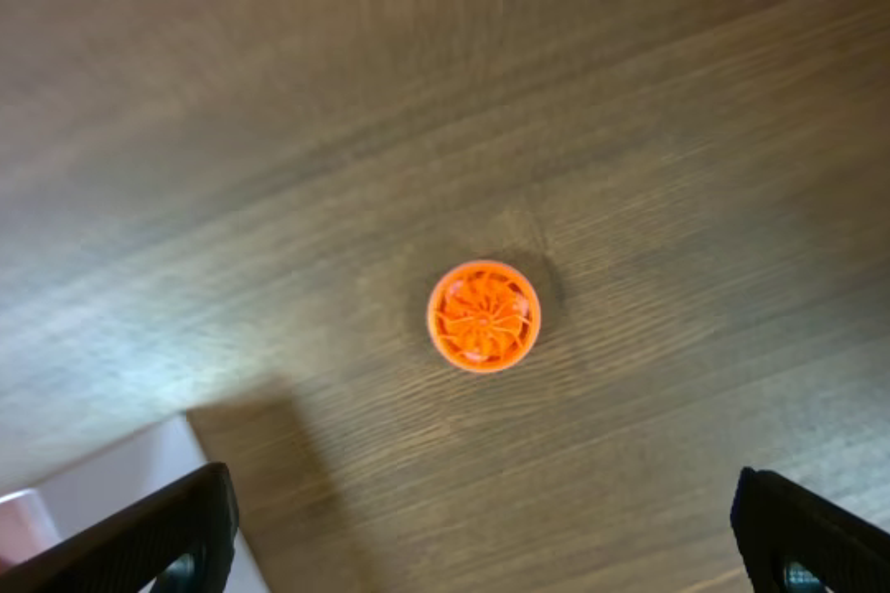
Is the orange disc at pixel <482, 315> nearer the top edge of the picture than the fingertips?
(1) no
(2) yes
(2)
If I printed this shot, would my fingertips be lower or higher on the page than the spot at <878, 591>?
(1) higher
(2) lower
(1)
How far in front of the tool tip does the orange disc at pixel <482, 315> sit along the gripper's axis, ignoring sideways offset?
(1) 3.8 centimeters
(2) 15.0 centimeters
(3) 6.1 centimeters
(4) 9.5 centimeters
(2)
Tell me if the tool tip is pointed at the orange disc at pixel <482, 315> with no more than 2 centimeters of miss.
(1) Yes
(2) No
(2)
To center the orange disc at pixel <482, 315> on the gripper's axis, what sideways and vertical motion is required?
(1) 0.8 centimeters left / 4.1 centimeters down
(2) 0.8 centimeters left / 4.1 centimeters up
(1)
